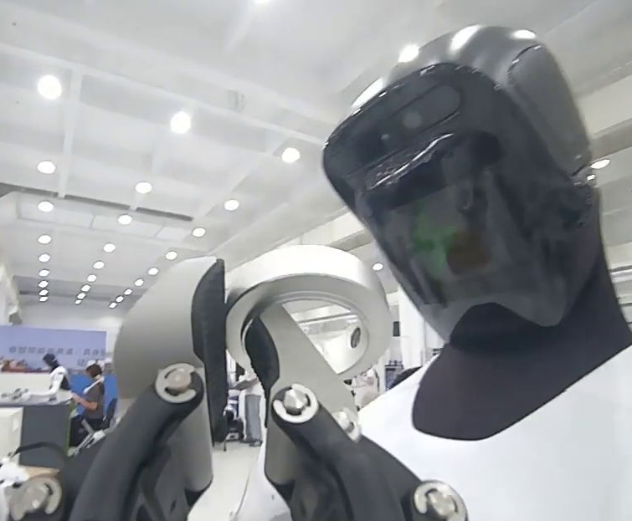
Tell me how far into the scene point (487, 388) sits, measured from the camera.
Answer: 11.9 inches
Checking: how far is point (545, 330) from my camera right now?
Answer: 12.2 inches
How much distance separates the camera from point (576, 377)?
Answer: 11.1 inches
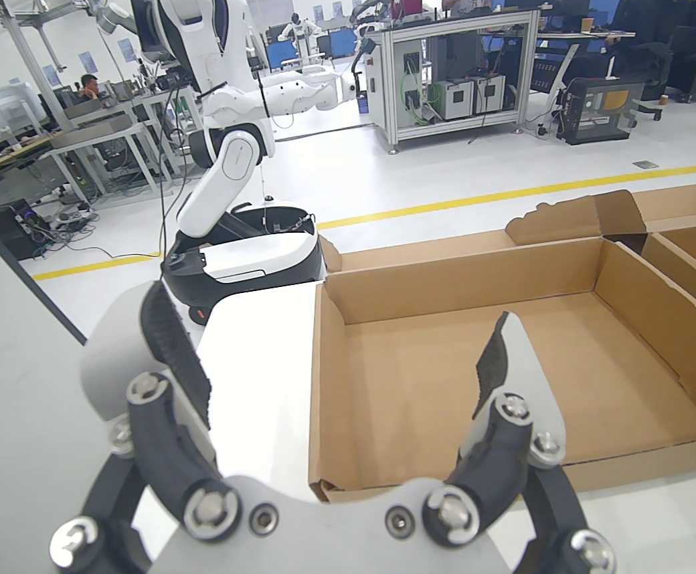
Tell me how far into the scene point (145, 195) sits, measured from the camera.
Answer: 121.9 inches
Checking: how far is point (57, 167) from my camera right now?
Answer: 121.2 inches
How much distance separates the camera from point (619, 53)?
Answer: 98.7 inches
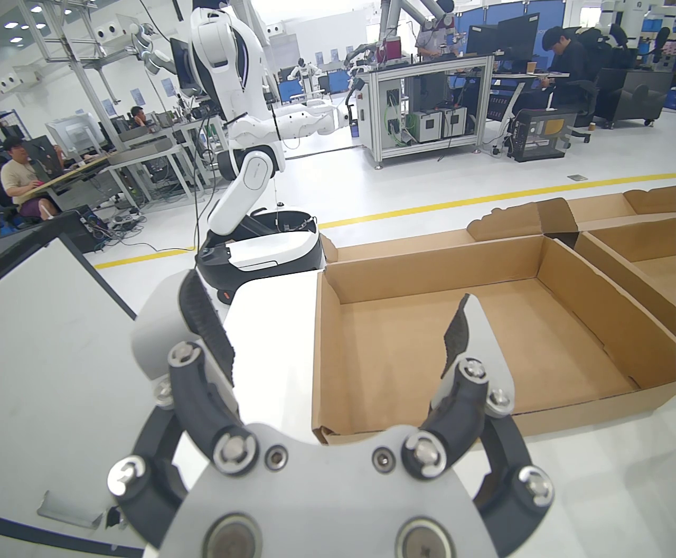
Tell me how far into the scene point (466, 231) sits, measured from the camera.
Answer: 22.8 inches
Checking: how far is point (116, 195) from my camera right now?
Answer: 144.9 inches
How much distance separates the camera from point (320, 53)?
Answer: 173.0 inches
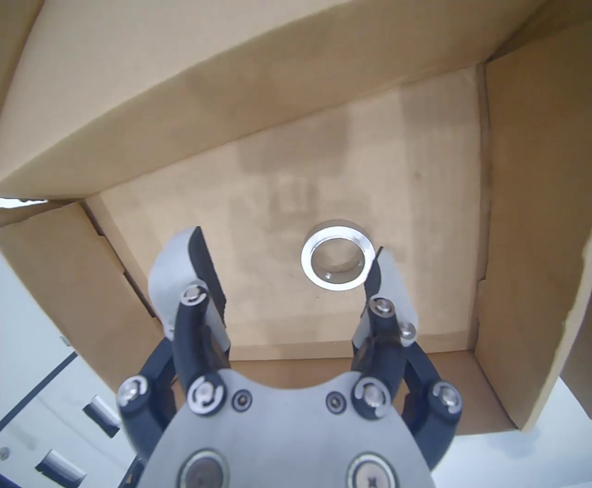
Tell me how far into the scene point (124, 266) sits, measured from the camera.
Answer: 8.2 inches
Checking: how far is point (48, 303) from my camera right now?
Answer: 6.2 inches
How much distance separates the camera from point (91, 72)?
Answer: 3.6 inches
